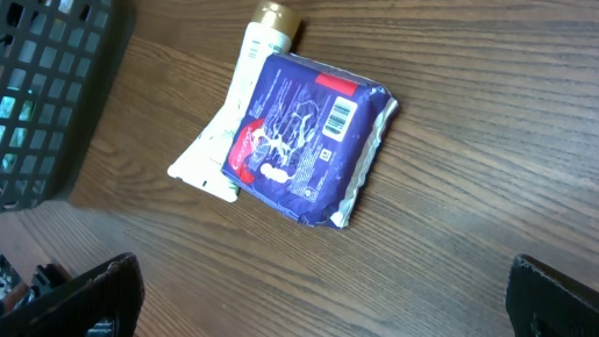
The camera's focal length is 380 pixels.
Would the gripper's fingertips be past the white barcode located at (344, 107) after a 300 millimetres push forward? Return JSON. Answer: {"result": true}
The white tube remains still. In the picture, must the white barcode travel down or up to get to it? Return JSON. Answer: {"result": "up"}
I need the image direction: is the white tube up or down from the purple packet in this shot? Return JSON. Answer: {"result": "up"}
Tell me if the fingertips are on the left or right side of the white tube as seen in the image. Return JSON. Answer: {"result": "right"}
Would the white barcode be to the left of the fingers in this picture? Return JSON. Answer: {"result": false}
